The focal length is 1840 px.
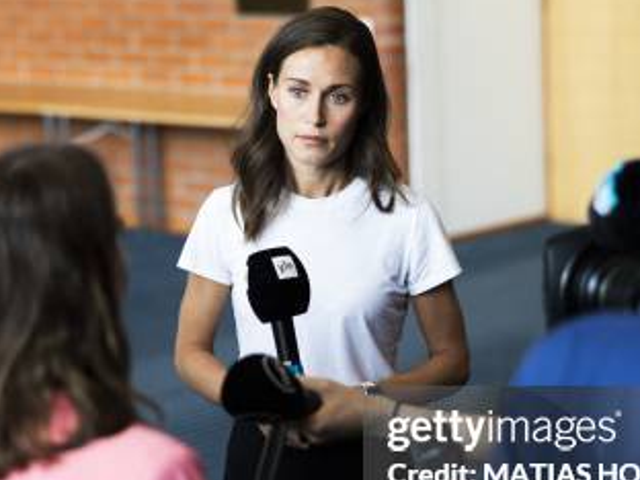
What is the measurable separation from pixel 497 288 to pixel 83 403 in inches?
226

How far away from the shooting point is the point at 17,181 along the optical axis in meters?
1.63

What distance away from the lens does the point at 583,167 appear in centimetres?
818

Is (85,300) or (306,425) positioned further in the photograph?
(306,425)

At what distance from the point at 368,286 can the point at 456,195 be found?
5343mm

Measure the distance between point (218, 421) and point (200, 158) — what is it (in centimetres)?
293

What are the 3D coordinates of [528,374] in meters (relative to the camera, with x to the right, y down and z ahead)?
(0.17, 0.11, 1.51)

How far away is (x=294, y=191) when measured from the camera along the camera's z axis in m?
2.75

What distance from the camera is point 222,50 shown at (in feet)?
27.0

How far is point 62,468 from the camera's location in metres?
1.62

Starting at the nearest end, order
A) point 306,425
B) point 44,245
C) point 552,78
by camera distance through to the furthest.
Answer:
1. point 44,245
2. point 306,425
3. point 552,78

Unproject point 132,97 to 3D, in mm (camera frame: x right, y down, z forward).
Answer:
(-863, -655, 8472)

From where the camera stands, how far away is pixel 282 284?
229 cm

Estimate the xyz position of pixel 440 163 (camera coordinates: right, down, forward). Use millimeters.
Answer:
(510, -327, 7882)

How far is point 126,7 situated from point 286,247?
6286 mm

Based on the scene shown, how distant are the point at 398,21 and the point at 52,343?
616 cm

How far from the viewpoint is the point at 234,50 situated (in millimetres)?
8184

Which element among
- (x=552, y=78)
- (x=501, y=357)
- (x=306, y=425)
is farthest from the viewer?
(x=552, y=78)

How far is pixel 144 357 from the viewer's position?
6.47m

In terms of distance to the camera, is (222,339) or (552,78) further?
(552,78)

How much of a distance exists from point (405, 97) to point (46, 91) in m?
1.99

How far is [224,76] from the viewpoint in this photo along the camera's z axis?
8.25 meters
